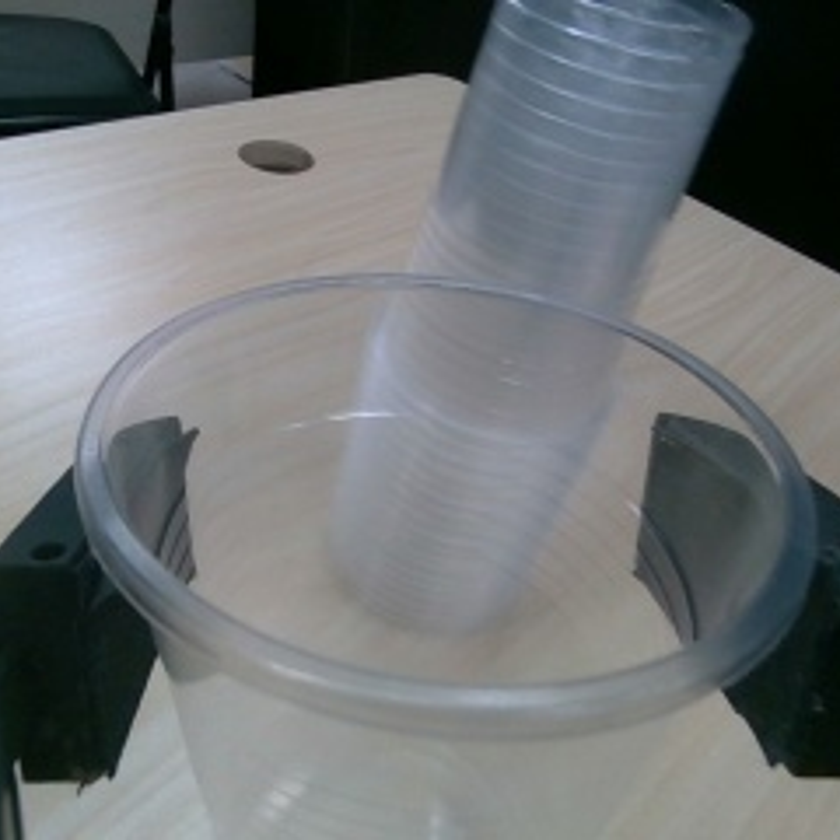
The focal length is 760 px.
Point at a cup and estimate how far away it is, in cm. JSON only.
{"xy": [383, 726], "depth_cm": 5.8}
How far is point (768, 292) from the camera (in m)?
0.47
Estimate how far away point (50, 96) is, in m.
1.04
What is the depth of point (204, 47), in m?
1.75
